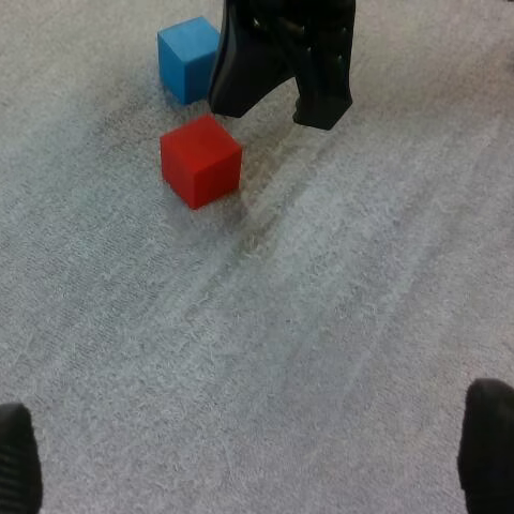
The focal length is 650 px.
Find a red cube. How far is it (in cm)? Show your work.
Position in the image: (199, 152)
Edges: (184, 126), (219, 197)
Apparent span = √((219 − 184)² + (197 − 126)²) = 79 px
Real span ≈ 5.1 cm
Distance = focal length × real span / apparent span = 650 × 5.1 / 79 = 42.0 cm
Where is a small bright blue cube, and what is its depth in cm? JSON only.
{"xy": [187, 45], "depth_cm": 46.3}
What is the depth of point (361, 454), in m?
0.342
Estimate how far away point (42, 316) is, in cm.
38.7
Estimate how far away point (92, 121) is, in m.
0.474
